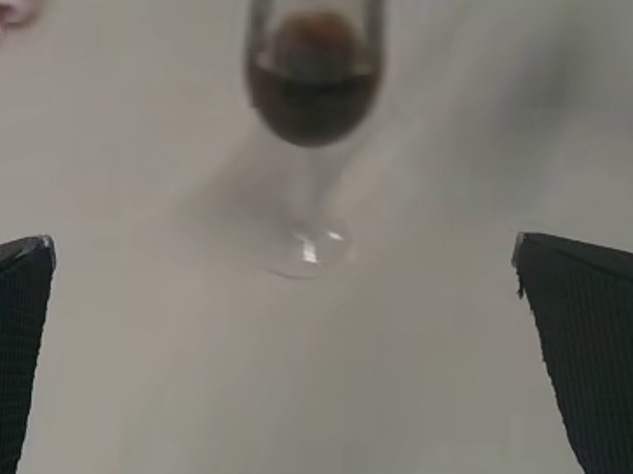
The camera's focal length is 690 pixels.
How much is the width of the dark drink located at column 313, row 82? Measure in inches.
2.4

The dark drink located at column 313, row 82 — depth? Measure in inches.
12.5

